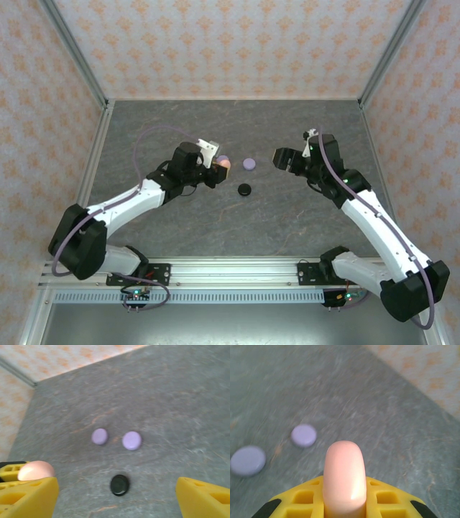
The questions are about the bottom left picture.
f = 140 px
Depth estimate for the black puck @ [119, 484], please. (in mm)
About 328 millimetres.
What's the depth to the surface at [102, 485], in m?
I'd say 0.366 metres.
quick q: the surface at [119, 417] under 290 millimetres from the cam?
no
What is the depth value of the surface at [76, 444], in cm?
About 46.1 centimetres from the camera.
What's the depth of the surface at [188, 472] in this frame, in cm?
It's about 28.9 centimetres away.
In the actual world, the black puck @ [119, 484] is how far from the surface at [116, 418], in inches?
Approximately 7.6 inches.
